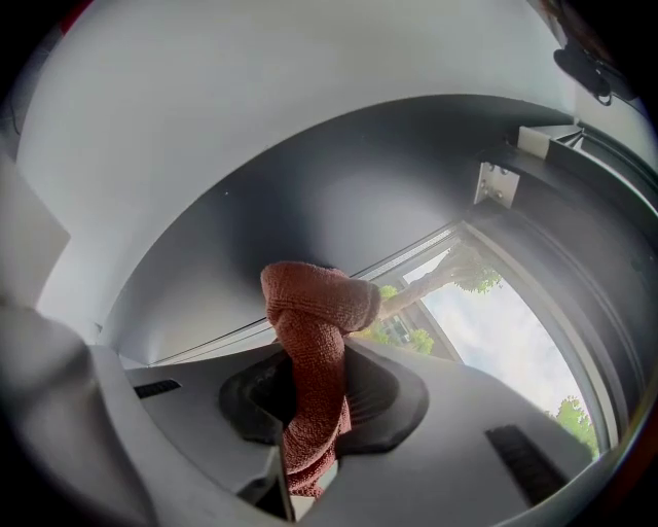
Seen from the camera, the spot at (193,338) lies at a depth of 0.140 metres.
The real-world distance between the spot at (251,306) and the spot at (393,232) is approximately 0.136 metres.
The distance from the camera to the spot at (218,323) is 0.134 metres.
